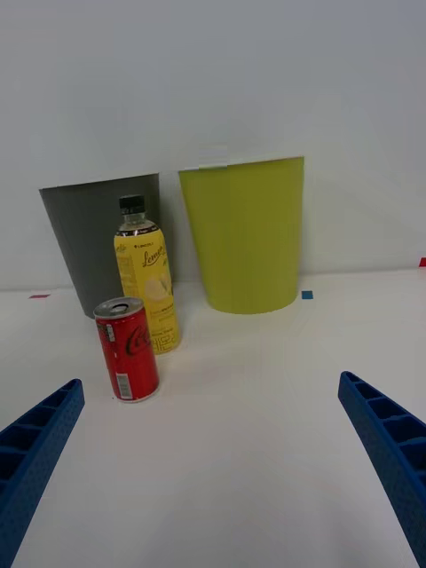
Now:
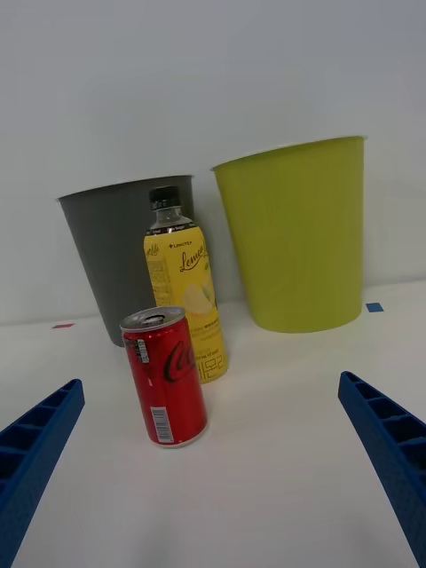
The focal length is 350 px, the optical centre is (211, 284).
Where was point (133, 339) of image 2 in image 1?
[103, 324]
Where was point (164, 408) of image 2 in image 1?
[126, 374]
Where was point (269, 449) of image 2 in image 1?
[201, 405]
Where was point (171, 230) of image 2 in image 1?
[137, 233]
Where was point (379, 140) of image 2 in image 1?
[324, 151]
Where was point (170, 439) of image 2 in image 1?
[130, 396]
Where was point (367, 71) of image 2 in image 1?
[317, 90]
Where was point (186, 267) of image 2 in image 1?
[148, 263]
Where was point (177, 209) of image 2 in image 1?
[142, 214]
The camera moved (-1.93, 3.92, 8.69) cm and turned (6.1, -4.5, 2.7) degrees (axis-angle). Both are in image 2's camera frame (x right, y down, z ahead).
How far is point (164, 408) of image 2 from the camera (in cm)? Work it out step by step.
Match in image 1: (126, 374)
Lens distortion: small
Without the rotation = (126, 374) rotated by (-6.1, 4.5, -2.7) degrees = (158, 417)
Parallax in y = 417 - 408 = 9 px, too small to triangulate
Estimated depth ≈ 26.5 cm
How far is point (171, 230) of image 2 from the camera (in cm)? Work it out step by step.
Match in image 1: (137, 233)
Lens distortion: small
Without the rotation = (137, 233) rotated by (-6.1, 4.5, -2.7) degrees = (164, 274)
Parallax in y = 274 - 230 = 44 px
Pixels from centre = 274 - 284 = -10 px
Depth = (focal length · move down - pixels from centre · move ahead) / parallax = (350 · 3.92 - (-10) · 8.69) / 44 = (1372 - (-86.9)) / 44 = 1458.9 / 44 = 33.2 cm
